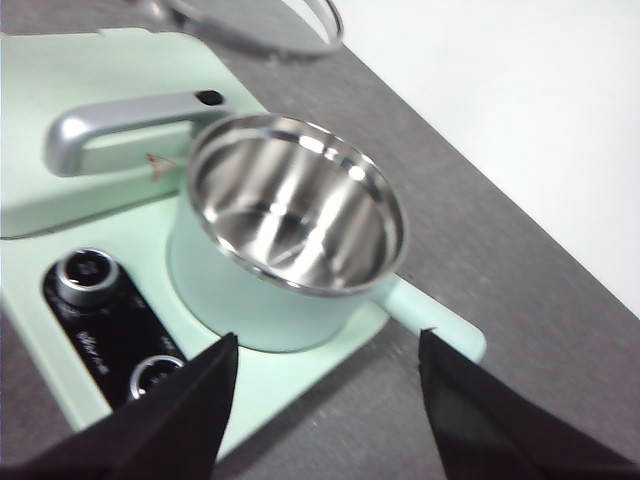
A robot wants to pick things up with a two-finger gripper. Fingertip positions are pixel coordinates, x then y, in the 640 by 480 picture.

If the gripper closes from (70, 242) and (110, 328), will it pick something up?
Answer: Yes

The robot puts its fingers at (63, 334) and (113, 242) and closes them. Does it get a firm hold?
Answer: No

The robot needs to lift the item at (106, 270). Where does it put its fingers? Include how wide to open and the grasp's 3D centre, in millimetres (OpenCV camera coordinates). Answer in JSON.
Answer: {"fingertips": [[69, 326], [100, 246]], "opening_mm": 62, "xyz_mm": [-154, 29, 290]}

